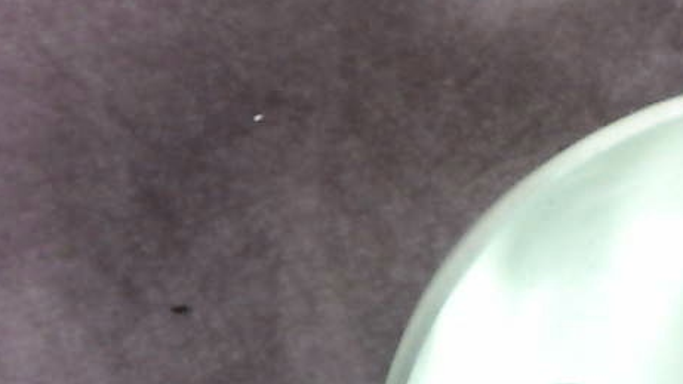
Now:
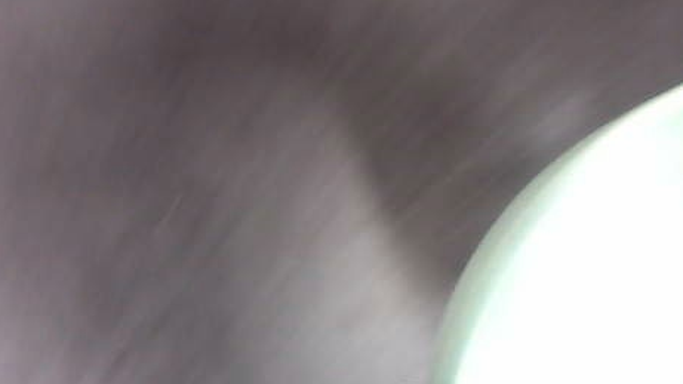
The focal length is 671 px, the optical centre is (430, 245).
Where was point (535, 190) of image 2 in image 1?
moved
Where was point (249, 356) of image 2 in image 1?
[351, 313]
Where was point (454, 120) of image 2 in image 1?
[634, 14]
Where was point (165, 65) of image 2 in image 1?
out of view
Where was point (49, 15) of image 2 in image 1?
out of view
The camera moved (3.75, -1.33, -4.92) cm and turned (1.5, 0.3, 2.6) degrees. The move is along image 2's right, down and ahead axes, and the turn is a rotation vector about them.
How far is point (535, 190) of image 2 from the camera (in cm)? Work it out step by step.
Match in image 1: it moved, so can't triangulate
Estimated depth ≈ 10.8 cm
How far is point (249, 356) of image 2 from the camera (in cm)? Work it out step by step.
Match in image 1: (351, 313)
Lens distortion: small
Without the rotation = (351, 313) rotated by (-1.5, -0.3, -2.6) degrees = (351, 334)
Shift in x = 351 - 249 = 102 px
Pixels from centre = 351 - 430 = -79 px
Depth = (focal length * move right - pixels from centre * move ahead) / shift = (671 * 3.75 - (-79) * (-4.92)) / 102 = (2516.25 - 388.68) / 102 = 2127.57 / 102 = 20.9 cm
